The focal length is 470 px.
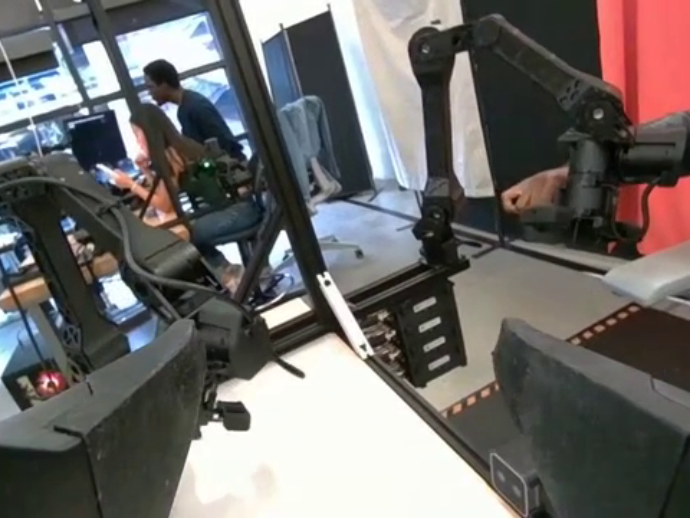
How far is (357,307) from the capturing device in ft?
2.717

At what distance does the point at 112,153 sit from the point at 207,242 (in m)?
1.290

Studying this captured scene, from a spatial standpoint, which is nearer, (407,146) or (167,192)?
(167,192)

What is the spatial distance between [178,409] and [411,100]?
3.403m

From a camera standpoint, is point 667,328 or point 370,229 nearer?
point 667,328

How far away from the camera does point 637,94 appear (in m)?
1.958

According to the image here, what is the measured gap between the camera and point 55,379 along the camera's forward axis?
6.228 ft

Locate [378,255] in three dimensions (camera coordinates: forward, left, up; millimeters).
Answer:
(3220, -222, 24)

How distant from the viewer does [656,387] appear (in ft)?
0.244

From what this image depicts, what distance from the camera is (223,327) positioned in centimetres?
46.8

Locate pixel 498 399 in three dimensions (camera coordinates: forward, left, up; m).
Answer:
(1.794, -0.572, -0.529)

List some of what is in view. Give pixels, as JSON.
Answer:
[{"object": "person", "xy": [180, 115]}]

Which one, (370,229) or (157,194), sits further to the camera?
(370,229)

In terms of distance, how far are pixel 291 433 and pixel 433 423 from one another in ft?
0.589

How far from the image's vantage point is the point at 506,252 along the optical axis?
9.602ft

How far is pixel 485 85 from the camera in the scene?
2668 mm

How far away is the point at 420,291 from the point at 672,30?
1.639m

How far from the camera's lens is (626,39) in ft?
6.254
